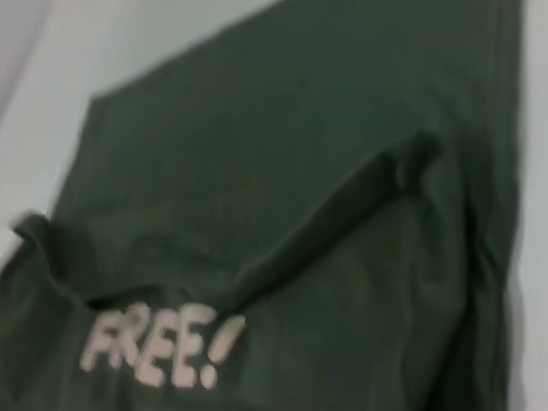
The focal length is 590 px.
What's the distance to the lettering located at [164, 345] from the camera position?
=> 41.0 cm.
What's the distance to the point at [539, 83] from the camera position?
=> 31.4 cm.
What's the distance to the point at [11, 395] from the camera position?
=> 51.9 cm.
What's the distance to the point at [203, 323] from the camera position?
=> 39.4 cm.
